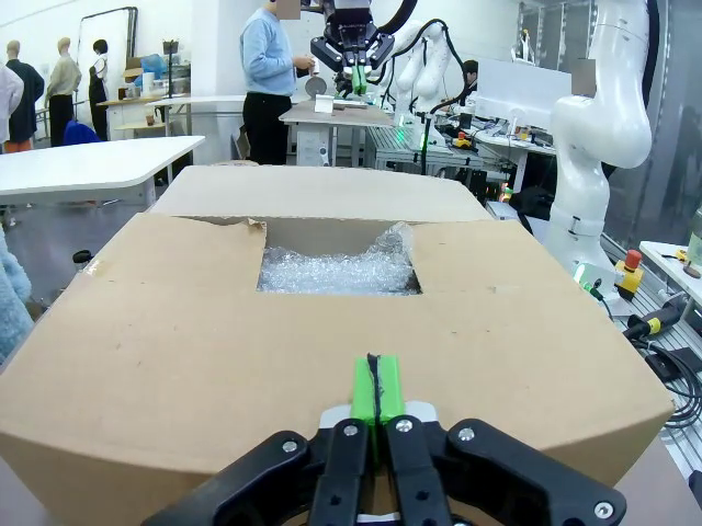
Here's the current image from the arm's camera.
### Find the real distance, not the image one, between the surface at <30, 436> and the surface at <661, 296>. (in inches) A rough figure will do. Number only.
43

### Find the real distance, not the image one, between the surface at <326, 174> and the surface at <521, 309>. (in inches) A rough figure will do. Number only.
11

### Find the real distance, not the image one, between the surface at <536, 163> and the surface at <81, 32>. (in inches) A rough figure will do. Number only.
191

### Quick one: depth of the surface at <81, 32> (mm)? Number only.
3258

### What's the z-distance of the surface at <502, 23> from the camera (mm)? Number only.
3623

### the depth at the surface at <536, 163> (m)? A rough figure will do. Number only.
2.21

